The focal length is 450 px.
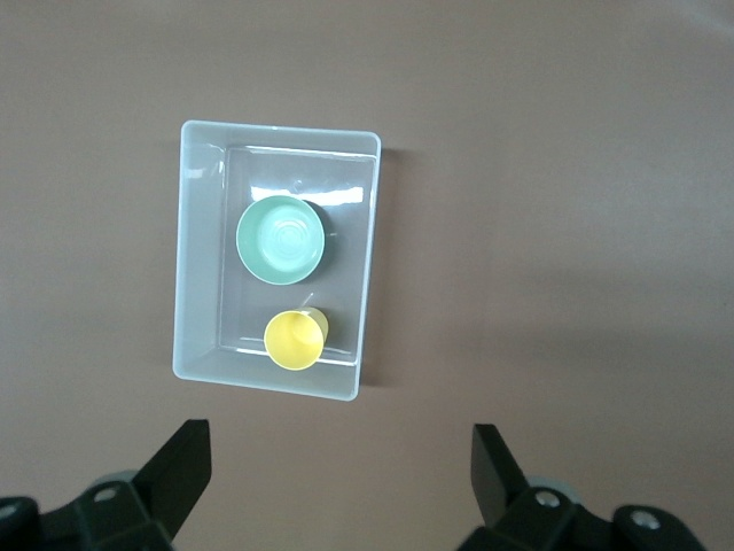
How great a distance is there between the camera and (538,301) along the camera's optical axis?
1.987ft

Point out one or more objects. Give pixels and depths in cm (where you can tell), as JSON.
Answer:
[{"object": "bowl", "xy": [279, 240], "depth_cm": 63.8}, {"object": "cup", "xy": [296, 340], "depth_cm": 58.0}, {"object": "clear bin", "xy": [196, 264]}]

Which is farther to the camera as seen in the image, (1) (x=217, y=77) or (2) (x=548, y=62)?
(1) (x=217, y=77)

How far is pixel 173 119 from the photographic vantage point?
63.4cm

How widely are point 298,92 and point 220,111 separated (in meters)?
0.116

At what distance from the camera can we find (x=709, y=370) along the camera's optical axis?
0.592 m

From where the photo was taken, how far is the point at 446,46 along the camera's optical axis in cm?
58.3

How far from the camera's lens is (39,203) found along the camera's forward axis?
2.199ft

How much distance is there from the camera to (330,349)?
648mm

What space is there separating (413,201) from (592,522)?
1.747ft

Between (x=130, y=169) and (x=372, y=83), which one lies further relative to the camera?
(x=130, y=169)

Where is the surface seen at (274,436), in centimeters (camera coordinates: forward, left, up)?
(67.2, 14.5, -23.7)

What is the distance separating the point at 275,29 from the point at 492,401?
0.598 metres

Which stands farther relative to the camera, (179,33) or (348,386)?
(179,33)

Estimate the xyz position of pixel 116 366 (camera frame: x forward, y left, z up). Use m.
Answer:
(0.688, 0.396, -0.134)

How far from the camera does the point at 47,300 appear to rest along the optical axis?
2.253 feet

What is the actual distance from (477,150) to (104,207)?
0.548 metres

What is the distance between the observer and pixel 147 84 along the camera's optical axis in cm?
63.2
